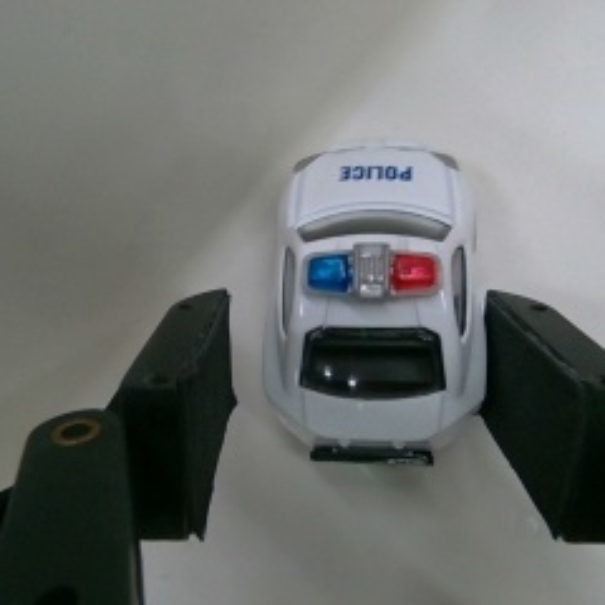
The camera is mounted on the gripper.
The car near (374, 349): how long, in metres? The span of the car near (374, 349) along its longest direction is 0.057 m.
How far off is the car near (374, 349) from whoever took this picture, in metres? Looking through the camera, the car near (374, 349) is about 0.089 m away.
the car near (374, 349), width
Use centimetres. The breadth of the car near (374, 349) is about 3.6 cm.
